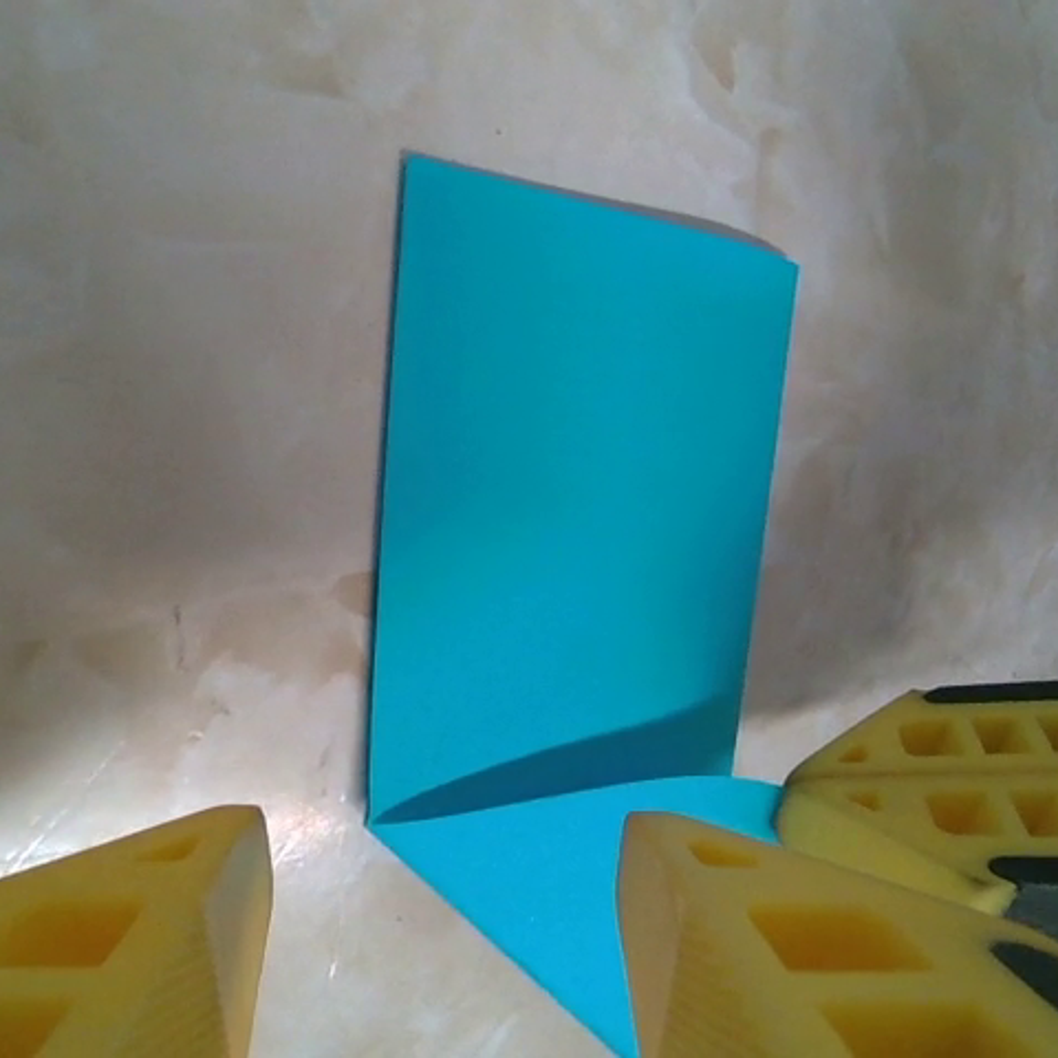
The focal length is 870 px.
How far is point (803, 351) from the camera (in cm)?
19.0
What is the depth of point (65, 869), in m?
0.076
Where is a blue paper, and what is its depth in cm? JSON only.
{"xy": [587, 375], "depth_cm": 14.9}
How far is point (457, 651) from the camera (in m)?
0.141
